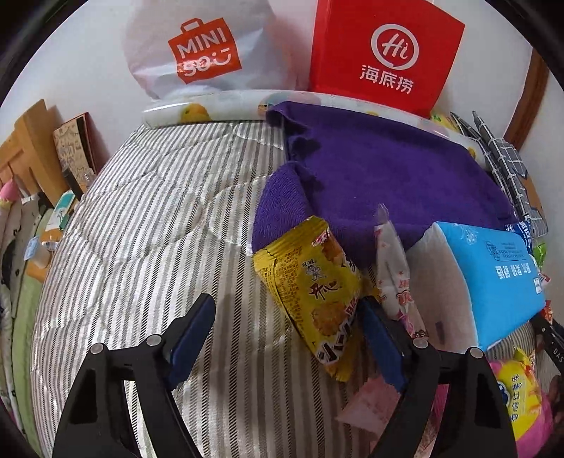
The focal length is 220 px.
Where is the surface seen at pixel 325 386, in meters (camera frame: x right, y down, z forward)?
(0.022, 0.085, 0.104)

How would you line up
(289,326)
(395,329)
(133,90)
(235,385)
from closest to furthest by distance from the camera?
(395,329)
(235,385)
(289,326)
(133,90)

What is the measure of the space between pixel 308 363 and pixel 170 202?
17.1 cm

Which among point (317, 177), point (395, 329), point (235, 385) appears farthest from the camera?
point (317, 177)

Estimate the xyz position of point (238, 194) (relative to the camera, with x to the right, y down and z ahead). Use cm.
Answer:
(-4.3, -4.0, 18.5)

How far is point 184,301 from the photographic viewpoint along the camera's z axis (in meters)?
0.12

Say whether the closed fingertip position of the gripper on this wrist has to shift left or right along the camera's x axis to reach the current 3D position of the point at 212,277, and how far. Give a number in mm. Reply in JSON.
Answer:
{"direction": "left", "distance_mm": 50}

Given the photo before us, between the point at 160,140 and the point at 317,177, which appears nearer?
the point at 317,177

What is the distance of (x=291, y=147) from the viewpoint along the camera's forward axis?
181 mm

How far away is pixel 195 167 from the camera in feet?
0.67

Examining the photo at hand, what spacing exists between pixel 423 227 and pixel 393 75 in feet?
0.96

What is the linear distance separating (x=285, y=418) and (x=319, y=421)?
0.02m

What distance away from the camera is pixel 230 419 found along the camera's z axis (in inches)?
3.41

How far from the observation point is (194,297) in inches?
5.04

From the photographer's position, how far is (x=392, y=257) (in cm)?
10.2

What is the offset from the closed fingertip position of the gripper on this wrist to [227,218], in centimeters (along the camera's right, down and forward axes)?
(-4.7, -5.2, 3.9)

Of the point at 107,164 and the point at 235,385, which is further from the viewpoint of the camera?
the point at 107,164

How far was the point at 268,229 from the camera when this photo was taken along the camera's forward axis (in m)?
0.13

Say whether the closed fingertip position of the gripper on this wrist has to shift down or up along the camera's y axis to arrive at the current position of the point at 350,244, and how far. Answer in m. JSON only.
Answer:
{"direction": "up", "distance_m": 0.032}

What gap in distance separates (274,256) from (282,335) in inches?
2.03

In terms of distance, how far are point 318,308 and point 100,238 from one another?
0.19 meters

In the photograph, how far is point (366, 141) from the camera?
25.6 cm

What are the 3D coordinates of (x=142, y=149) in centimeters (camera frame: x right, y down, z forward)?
(-18.8, -11.8, 22.0)

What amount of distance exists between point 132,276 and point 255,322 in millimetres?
98

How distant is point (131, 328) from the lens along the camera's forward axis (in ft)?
0.35

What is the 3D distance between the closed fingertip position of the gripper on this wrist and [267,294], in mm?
13
